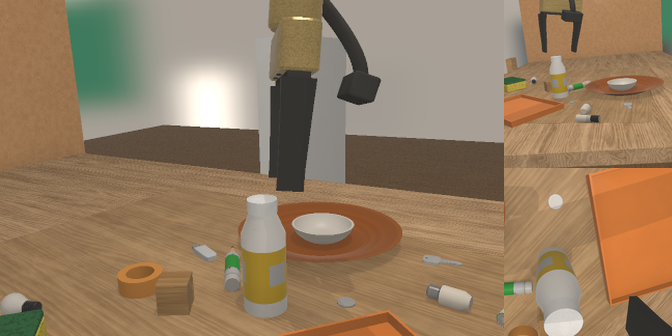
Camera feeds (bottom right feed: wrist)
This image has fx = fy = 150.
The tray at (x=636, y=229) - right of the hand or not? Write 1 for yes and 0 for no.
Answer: 1
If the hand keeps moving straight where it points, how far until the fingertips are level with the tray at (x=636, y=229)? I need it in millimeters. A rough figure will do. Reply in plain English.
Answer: The axial distance from the jaws to the tray at (x=636, y=229) is 138 mm.
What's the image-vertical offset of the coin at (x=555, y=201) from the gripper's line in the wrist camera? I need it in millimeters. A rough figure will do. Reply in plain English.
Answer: The TCP, moving up or down in the tool frame to center on the coin at (x=555, y=201), needs to go 73 mm up.
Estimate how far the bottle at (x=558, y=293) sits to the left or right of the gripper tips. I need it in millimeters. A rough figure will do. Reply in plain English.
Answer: The TCP must translate sideways to align with the bottle at (x=558, y=293), by 3 mm to the left.
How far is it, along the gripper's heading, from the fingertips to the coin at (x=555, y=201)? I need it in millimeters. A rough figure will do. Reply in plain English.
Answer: The gripper's remaining advance to be level with the coin at (x=555, y=201) is 121 mm.
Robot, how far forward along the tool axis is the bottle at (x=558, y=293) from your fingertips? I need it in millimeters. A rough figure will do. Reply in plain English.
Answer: Counting only the direction the gripper points, the bottle at (x=558, y=293) is ahead of the jaw tips by 32 mm.
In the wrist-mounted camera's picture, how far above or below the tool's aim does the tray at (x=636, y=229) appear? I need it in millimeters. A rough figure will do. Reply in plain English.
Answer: On the wrist cam picture, the tray at (x=636, y=229) is away from where the fingers aim, vertically, by 36 mm up.
